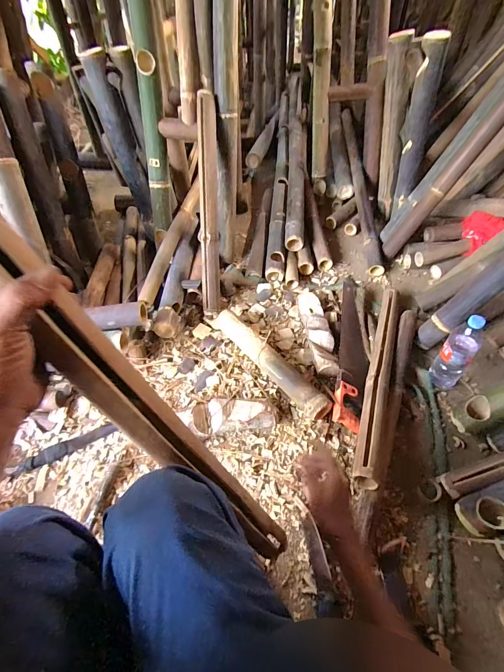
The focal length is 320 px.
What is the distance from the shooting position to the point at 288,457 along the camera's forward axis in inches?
29.71

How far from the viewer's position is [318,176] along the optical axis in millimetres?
1427

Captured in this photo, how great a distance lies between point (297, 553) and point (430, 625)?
24.3 centimetres

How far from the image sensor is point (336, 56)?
1216 millimetres

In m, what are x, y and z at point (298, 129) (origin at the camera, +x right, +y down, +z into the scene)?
(0.231, -1.029, 1.613)

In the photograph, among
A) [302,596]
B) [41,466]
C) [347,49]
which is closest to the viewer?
[302,596]

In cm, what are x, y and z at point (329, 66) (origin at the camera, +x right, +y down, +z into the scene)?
(29.4, -102.1, 123.0)

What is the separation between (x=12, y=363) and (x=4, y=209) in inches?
30.12

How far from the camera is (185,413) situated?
0.775 metres

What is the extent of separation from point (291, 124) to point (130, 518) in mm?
1883

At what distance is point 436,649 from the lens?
53.7cm

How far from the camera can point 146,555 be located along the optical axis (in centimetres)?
28.1

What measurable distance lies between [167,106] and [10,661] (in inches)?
55.42

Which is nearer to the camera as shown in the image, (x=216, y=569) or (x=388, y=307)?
(x=216, y=569)

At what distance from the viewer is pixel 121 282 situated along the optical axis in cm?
110.3

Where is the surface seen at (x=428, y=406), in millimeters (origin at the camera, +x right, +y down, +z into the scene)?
(449, 180, 823)

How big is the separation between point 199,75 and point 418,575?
133.0 centimetres

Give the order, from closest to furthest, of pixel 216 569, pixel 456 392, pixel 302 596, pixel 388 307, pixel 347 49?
pixel 216 569, pixel 302 596, pixel 456 392, pixel 388 307, pixel 347 49

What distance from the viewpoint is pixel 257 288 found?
3.692 ft

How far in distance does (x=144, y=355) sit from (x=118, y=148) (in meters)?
0.672

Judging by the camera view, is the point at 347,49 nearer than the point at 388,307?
No

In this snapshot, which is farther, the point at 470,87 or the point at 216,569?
the point at 470,87

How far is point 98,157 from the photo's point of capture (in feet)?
5.597
